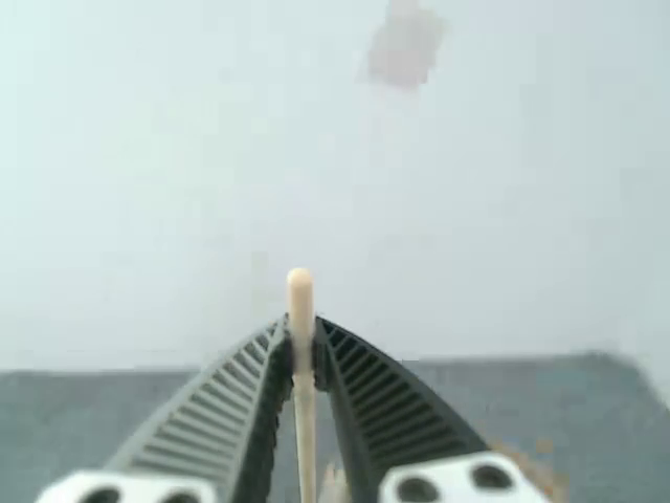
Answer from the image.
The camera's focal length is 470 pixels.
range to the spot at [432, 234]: 0.523 m
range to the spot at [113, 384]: 0.492 m
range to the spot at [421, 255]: 0.536 m
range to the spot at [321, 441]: 0.492 m
